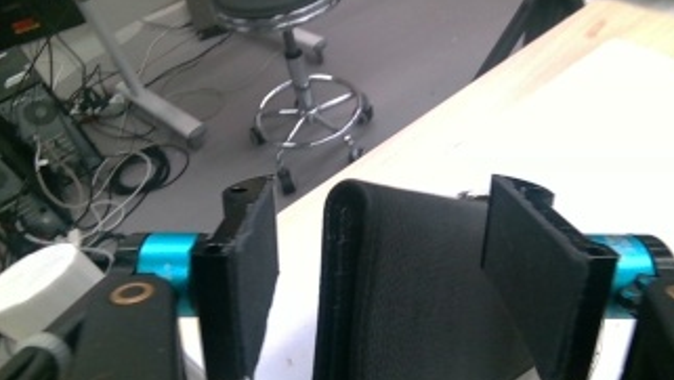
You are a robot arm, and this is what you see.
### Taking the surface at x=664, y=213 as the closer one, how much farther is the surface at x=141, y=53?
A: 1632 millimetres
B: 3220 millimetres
A

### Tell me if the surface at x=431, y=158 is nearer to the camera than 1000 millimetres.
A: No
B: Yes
B

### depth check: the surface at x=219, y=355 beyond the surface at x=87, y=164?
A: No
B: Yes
A

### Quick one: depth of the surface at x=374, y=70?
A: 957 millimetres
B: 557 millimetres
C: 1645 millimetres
C

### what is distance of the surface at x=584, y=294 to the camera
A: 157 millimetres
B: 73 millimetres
B

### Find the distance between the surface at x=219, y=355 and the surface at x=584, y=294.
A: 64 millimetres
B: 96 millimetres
A

